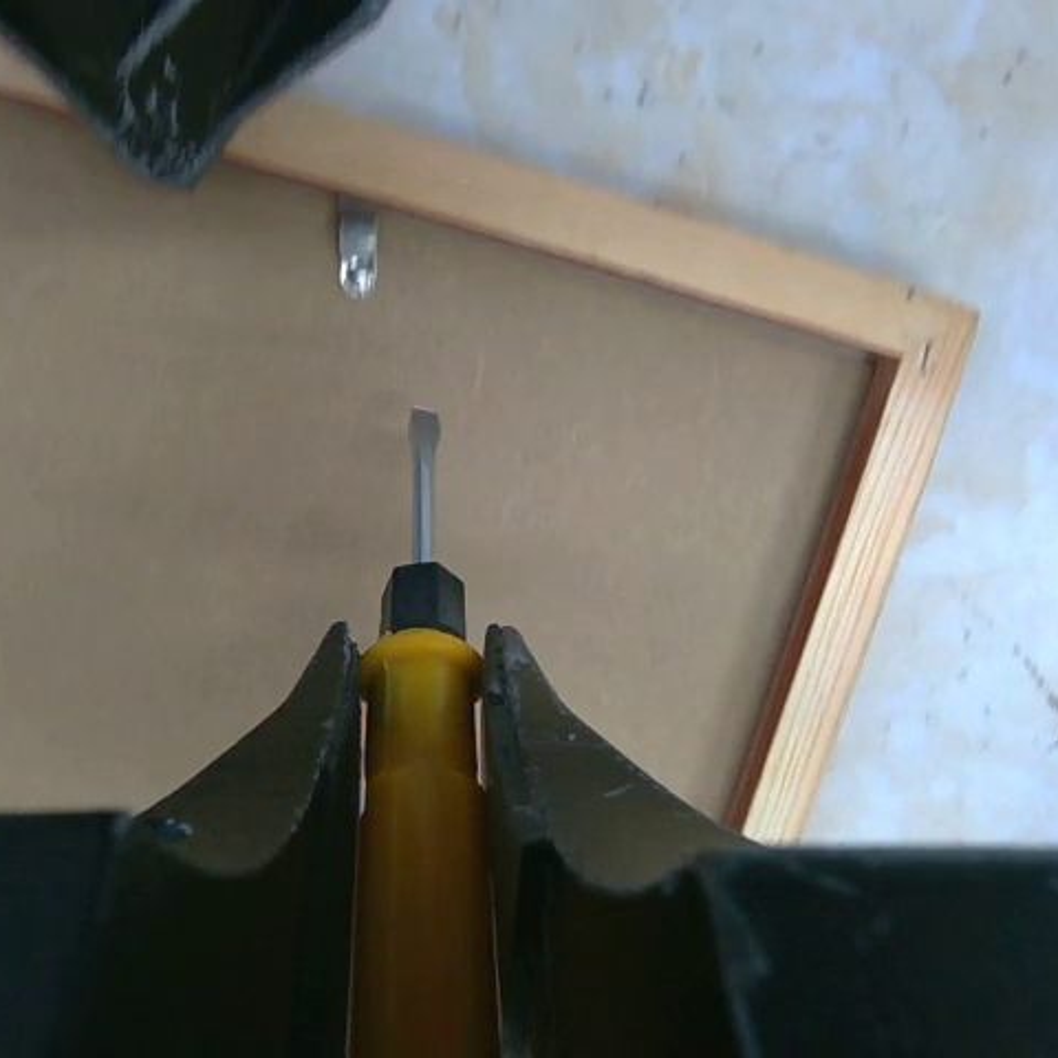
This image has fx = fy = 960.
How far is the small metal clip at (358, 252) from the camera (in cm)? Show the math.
Real size ≈ 2.0 cm
Edges: (358, 203), (358, 298)
Size in the image = 298 - 203 = 95 px
Depth = focal length · real size / size in the image = 960 · 2.0 / 95 = 20.2 cm
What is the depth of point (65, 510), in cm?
20.9
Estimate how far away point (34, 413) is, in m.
0.206
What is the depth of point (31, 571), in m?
0.211
